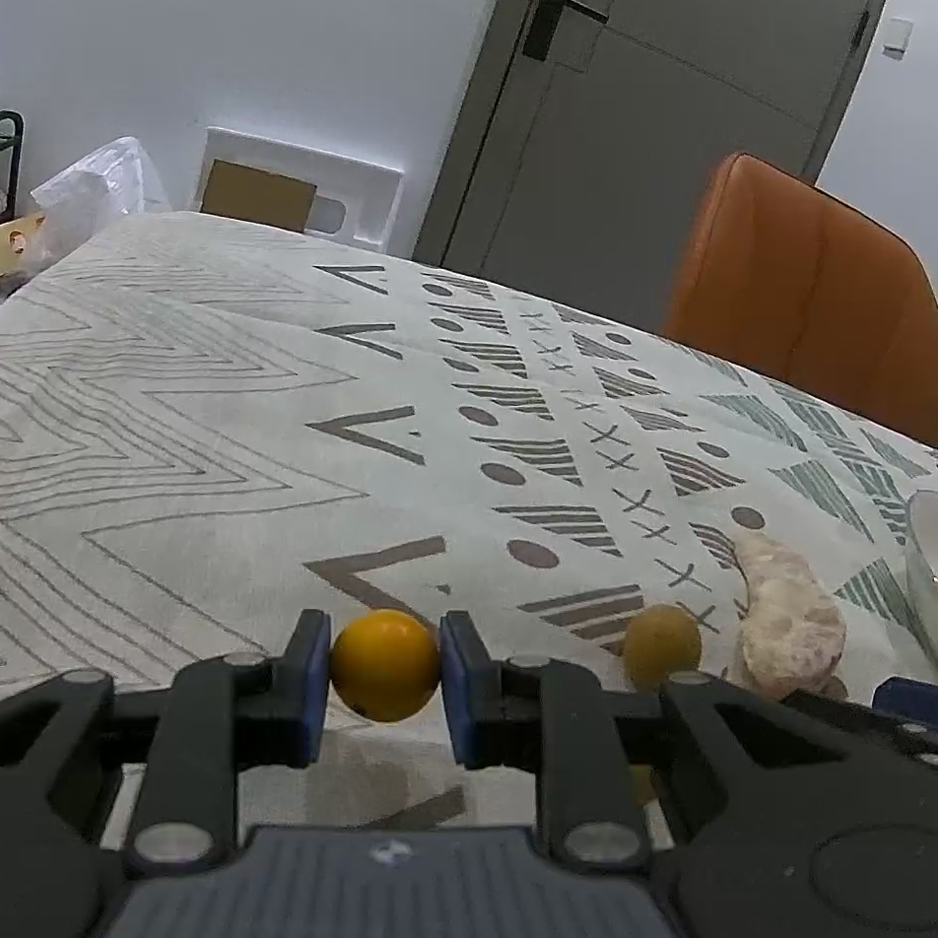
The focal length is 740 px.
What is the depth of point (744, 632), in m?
0.236
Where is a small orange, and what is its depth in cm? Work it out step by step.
Position in the image: (383, 657)
Edges: (385, 609), (385, 721)
Size in pixels = 721 - 609 = 112 px
Physical size ~ 2.1 cm
Depth = focal length * physical size / size in pixels = 740 * 2.1 / 112 = 13.9 cm
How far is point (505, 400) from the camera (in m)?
0.341
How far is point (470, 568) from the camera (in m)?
0.225
